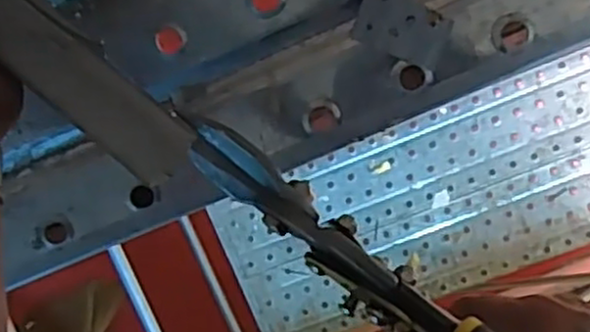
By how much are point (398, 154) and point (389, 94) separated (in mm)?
1339

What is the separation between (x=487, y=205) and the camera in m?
1.691

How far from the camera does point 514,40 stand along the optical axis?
1.176 ft

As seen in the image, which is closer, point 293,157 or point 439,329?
point 439,329

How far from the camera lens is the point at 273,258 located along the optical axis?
1.772 meters

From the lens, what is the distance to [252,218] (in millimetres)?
1748

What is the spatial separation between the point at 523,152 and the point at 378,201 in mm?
350

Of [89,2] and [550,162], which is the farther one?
[550,162]

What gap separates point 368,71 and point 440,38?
39mm

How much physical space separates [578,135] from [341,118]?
1.412 metres

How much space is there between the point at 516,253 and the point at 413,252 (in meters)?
0.239

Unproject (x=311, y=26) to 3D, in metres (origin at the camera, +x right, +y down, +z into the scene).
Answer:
(0.008, -0.071, 0.369)

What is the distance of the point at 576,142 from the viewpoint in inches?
64.95

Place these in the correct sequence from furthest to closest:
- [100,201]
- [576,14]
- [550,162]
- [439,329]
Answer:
[550,162] → [100,201] → [576,14] → [439,329]

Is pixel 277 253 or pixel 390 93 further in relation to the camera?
pixel 277 253

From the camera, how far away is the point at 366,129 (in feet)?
1.223

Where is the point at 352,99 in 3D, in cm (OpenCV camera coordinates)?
(2.9, -3.4, 37.1)

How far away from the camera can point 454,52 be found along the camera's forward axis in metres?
0.362

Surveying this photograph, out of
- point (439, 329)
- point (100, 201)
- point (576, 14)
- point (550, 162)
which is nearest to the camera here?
point (439, 329)

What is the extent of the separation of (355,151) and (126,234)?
133.3cm

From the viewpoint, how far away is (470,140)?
5.519 ft

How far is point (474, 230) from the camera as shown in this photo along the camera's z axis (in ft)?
5.578

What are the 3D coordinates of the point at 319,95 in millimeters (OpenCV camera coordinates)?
(12, -36, 374)
